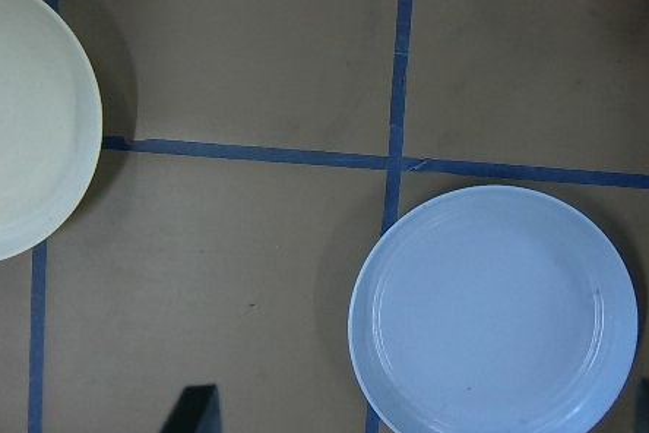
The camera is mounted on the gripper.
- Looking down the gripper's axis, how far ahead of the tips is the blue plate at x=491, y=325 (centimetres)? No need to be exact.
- 32 centimetres.
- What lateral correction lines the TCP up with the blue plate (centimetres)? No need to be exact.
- 7 centimetres to the right.
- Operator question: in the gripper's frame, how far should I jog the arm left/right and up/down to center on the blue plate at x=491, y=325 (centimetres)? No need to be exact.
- 7 centimetres to the right; 10 centimetres down.
